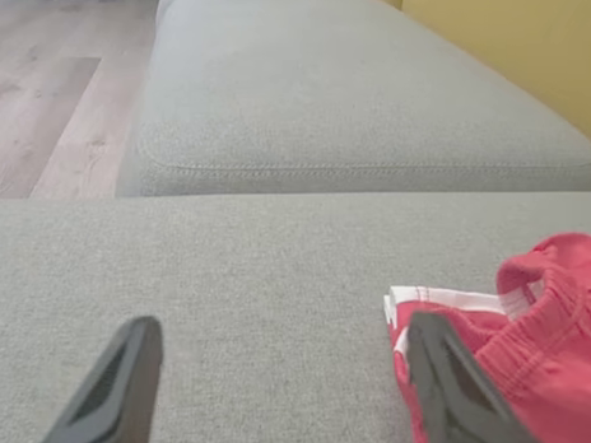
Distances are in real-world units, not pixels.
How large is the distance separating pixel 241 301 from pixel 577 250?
0.18m

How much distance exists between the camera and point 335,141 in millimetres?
679

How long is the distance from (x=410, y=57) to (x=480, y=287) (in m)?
0.65

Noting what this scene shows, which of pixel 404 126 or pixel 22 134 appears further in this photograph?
pixel 22 134

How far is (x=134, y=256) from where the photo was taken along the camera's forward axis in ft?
1.28

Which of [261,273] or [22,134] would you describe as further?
[22,134]

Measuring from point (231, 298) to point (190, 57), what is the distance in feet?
2.16

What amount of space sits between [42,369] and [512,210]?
351 mm

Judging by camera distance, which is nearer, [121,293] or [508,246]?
[121,293]

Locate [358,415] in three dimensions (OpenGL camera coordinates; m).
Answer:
(0.028, -0.087, -0.272)

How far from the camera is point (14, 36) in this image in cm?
265.4

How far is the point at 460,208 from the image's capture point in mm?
475

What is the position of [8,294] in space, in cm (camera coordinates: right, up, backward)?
(-16.5, -4.2, -35.0)

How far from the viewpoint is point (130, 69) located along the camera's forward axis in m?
2.27

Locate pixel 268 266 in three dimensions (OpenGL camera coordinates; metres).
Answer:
(-0.017, -0.028, -0.380)

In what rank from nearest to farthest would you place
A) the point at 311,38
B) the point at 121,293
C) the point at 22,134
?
the point at 121,293, the point at 311,38, the point at 22,134

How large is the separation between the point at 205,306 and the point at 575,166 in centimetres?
52.9

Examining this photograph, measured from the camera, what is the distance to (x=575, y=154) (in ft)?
2.36

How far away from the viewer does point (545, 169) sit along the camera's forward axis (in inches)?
27.31

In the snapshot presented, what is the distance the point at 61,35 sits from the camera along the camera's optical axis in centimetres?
274.0

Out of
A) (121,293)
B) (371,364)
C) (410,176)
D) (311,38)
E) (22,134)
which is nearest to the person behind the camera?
(371,364)

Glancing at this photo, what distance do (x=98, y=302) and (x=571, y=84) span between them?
771mm

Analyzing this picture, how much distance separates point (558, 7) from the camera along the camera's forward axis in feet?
3.03
